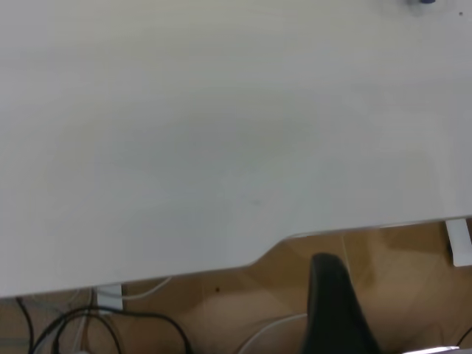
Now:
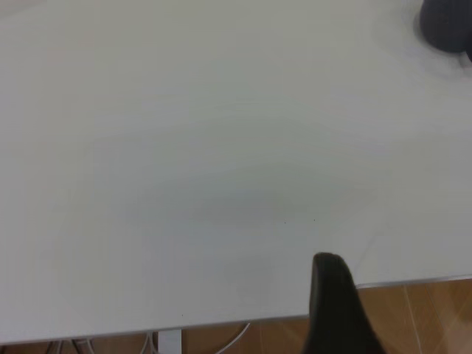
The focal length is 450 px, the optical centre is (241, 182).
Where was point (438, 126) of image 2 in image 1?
[380, 70]
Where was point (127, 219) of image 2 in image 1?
[48, 168]
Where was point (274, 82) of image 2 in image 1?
[212, 14]
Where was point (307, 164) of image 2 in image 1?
[246, 109]
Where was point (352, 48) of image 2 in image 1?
out of view
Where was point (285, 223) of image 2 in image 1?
[223, 172]
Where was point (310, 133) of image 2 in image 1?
[250, 75]
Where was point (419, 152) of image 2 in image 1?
[360, 98]
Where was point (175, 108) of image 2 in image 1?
[100, 40]
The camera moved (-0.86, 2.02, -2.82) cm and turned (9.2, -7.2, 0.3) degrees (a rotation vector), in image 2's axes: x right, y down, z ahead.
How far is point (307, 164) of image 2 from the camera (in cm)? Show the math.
Match in image 1: (246, 109)
Lens distortion: small
Corrected for the turn = (246, 109) rotated by (-9.2, 7.2, -0.3) degrees = (302, 181)
Shift in y = 181 - 164 = 17 px
Pixels from centre = 181 - 182 = -1 px
Depth = (focal length * move down - pixels from centre * move ahead) / shift = (450 * 2.02 - (-1) * (-2.82)) / 17 = (909 - 2.82) / 17 = 906.18 / 17 = 53.3 cm
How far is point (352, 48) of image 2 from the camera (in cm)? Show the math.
Match in image 1: out of view, so can't triangulate
Estimated depth: about 59.6 cm
